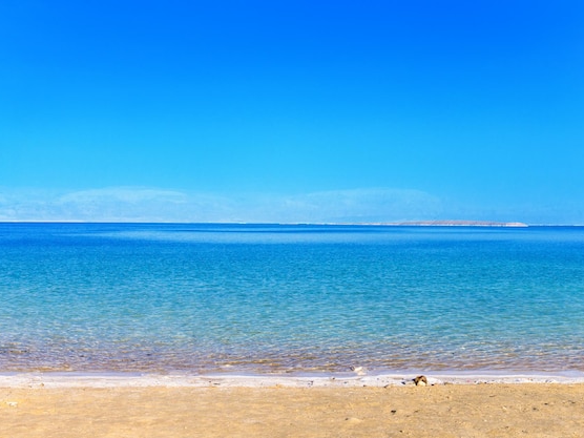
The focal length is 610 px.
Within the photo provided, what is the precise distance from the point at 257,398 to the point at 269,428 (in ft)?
5.63

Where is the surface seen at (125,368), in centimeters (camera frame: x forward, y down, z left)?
(1407, 346, 386)

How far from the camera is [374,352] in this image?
1565 centimetres

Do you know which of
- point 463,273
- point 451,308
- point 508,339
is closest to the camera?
point 508,339

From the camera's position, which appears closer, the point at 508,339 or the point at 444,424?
the point at 444,424

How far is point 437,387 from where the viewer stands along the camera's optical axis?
11733 millimetres

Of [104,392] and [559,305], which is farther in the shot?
[559,305]

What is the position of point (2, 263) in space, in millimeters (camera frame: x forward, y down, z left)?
(47632, 3472, 22722)

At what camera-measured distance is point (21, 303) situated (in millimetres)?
24412

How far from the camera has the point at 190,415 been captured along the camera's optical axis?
9819 millimetres

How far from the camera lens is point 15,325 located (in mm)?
19267

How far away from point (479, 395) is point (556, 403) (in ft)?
4.22

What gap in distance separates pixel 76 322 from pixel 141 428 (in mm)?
11841

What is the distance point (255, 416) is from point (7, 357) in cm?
830

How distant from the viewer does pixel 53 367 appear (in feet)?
46.4

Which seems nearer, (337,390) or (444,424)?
(444,424)

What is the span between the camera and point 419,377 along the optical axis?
1225cm

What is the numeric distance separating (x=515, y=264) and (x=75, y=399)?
4510cm

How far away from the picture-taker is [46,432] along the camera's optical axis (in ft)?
29.1

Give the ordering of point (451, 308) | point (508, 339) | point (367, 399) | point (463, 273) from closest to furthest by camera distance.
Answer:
point (367, 399) < point (508, 339) < point (451, 308) < point (463, 273)

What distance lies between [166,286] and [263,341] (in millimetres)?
15705

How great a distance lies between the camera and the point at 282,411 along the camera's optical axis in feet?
33.1

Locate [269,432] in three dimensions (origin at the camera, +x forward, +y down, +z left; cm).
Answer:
(898, 315, 33)
